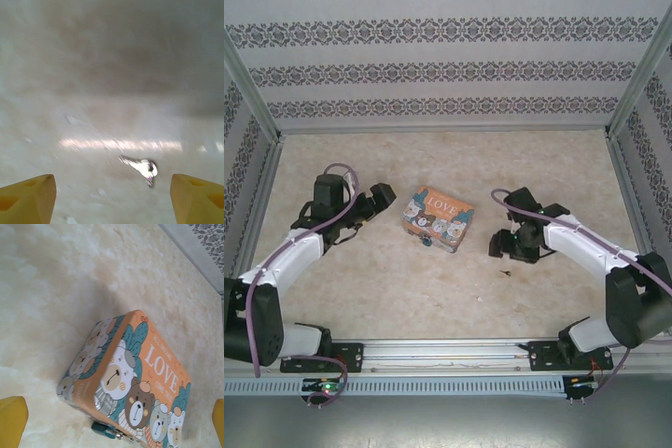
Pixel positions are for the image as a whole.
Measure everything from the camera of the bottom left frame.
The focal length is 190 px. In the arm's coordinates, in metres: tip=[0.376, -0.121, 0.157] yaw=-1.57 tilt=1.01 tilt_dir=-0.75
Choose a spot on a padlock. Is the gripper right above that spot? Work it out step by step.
Padlock: pixel (103, 431)
Where the gripper would land: (15, 392)
Error right in the picture: about 0.100 m
Error up in the picture: about -0.049 m
Picture right, in the arm's axes = (cos(yaw), sin(yaw)) = (cos(-1.57), sin(-1.57)) = (0.001, -1.000)
Picture up, in the arm's axes = (-sin(yaw), cos(yaw)) = (1.000, 0.001)
Move = error right * picture right + error up * picture up = 0.100 * (0.001, -1.000) + (-0.049) * (1.000, 0.001) = (-0.049, -0.100) m
Goal = tip + move = (0.376, -0.121) + (-0.049, -0.100) = (0.327, -0.221) m
Length of the move = sqrt((-0.049)^2 + (-0.100)^2) = 0.111 m
Lined up (within 0.02 m)? 0.111 >= 0.02, so no
